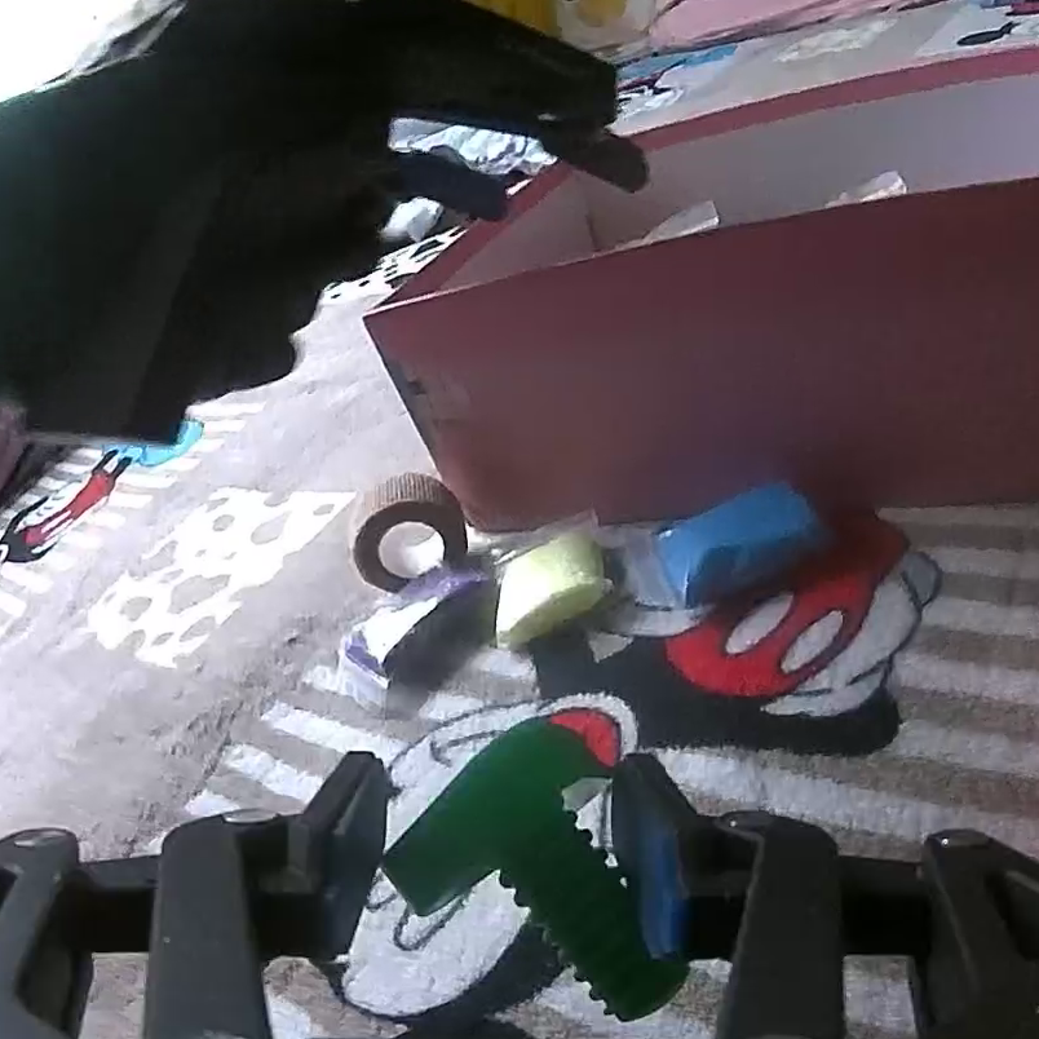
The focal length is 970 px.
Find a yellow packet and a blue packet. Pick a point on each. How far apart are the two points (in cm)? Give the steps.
Yellow packet: pixel (552, 591), depth ≈ 32.4 cm
Blue packet: pixel (738, 527), depth ≈ 30.2 cm
Difference across the image ≈ 6.2 cm
Depth difference = 32.4 - 30.2 = 2.2 cm
Straight-line distance = √(difference across the image² + depth difference²) = √(6.2² + 2.2²) = 6.6 cm
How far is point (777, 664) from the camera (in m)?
0.270
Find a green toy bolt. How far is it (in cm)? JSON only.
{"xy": [535, 860], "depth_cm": 12.0}
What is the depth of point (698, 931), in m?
0.089
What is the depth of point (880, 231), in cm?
24.7
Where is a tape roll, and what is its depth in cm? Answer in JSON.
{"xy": [409, 534], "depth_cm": 39.6}
